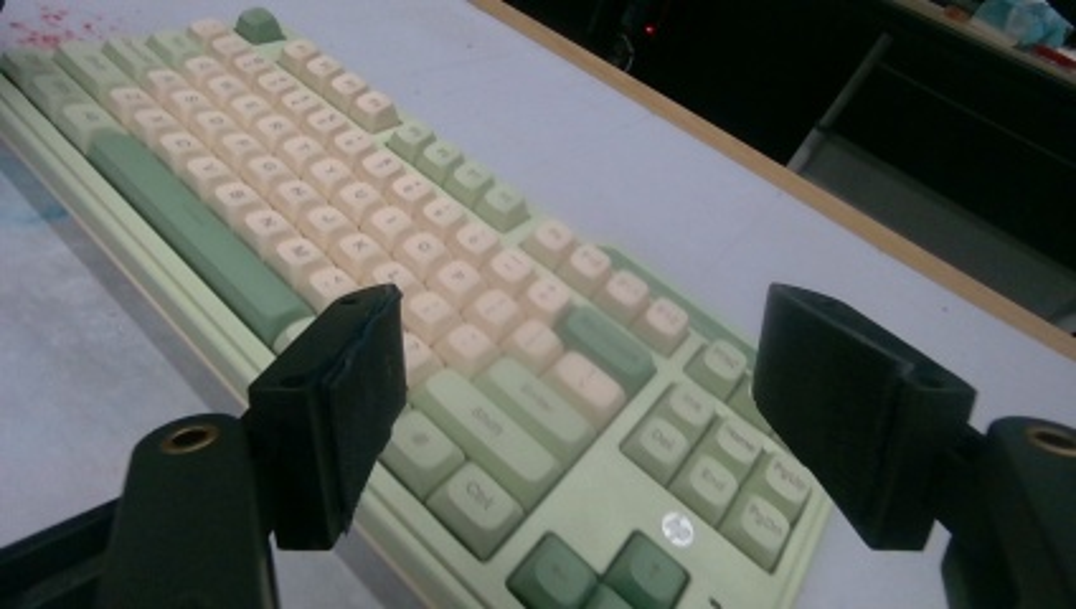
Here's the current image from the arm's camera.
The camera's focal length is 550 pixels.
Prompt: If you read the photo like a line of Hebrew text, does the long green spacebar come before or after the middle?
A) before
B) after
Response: B

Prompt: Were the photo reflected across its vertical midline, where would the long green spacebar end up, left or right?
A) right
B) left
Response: A

